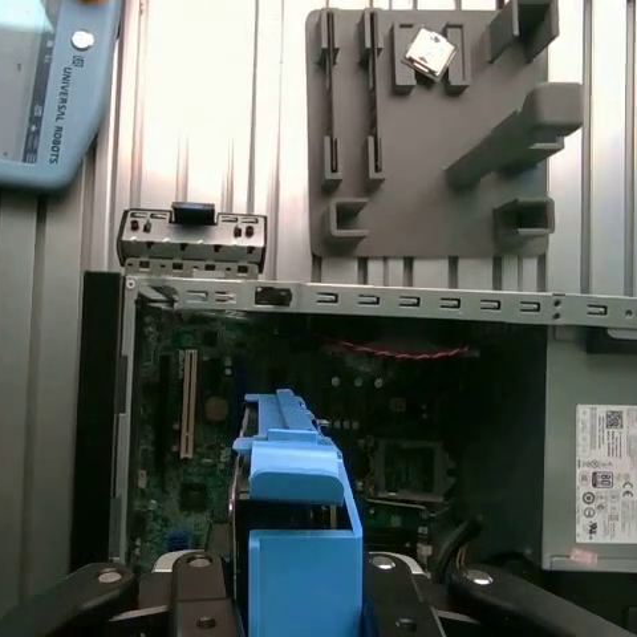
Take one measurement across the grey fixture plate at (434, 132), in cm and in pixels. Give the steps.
Real size ≈ 20.7 cm
Edges: (308, 132), (580, 128)
Size in the image = √((580 − 308)² + (132 − 128)²) = 272 px
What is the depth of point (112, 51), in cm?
42.9
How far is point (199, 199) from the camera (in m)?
0.452
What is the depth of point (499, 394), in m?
0.347
